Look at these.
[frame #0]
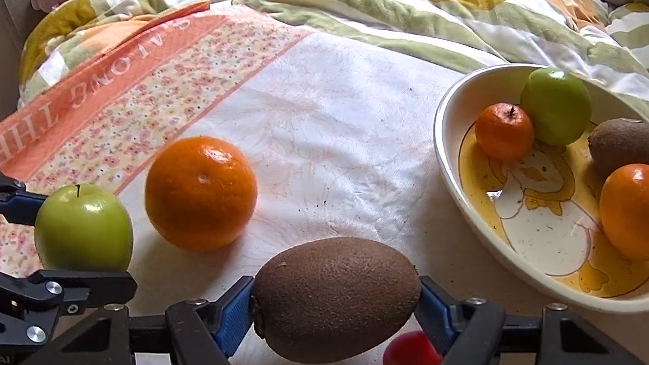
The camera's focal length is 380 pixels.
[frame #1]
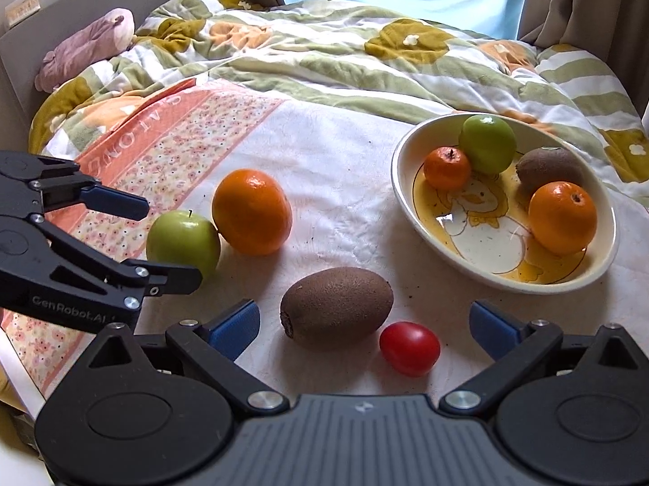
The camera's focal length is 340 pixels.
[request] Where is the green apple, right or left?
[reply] right
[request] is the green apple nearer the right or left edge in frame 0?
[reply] left
